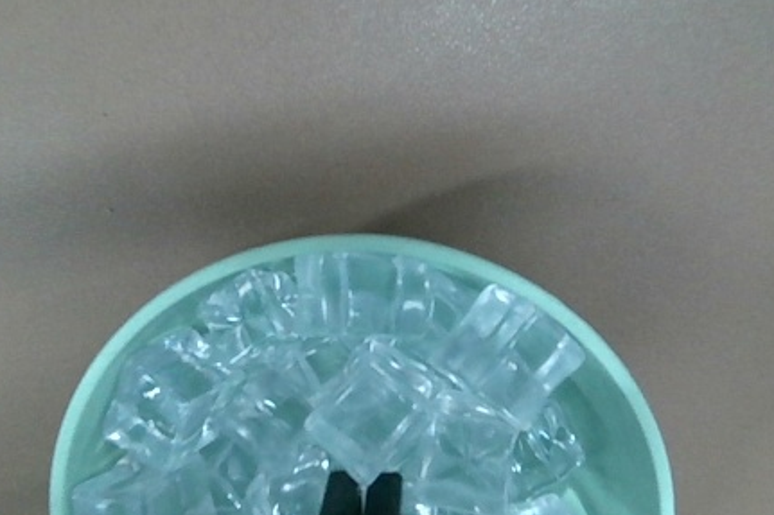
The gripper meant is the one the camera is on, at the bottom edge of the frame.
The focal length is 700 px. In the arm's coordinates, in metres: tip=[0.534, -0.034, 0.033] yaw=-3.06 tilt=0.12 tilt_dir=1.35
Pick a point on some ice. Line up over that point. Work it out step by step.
Ice: pixel (352, 436)
Going straight down, the gripper lands at: (375, 437)
Offset right in the image: about -0.003 m
Offset up in the image: about 0.015 m
Image right, in the arm's axes = (cos(yaw), sin(yaw)) = (cos(-3.06), sin(-3.06)) = (-0.997, -0.082)
Image up, in the arm's axes = (-sin(yaw), cos(yaw)) = (0.082, -0.997)
Move = offset right * image right + offset up * image up = -0.003 * (-0.997, -0.082) + 0.015 * (0.082, -0.997) = (0.004, -0.015) m
Goal = tip + move = (0.534, -0.034) + (0.004, -0.015) = (0.538, -0.049) m
Length of the move = sqrt(0.004^2 + (-0.015)^2) = 0.016 m
Lined up before moving (within 0.02 m)? 0.016 < 0.02, so yes
